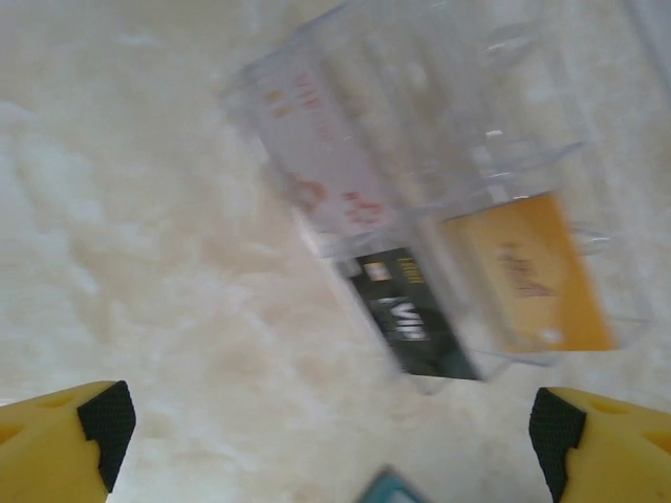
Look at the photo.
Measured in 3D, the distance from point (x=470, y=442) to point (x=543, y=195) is 20 cm.
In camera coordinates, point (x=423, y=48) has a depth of 26 cm.
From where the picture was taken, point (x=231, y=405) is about 22 cm away.
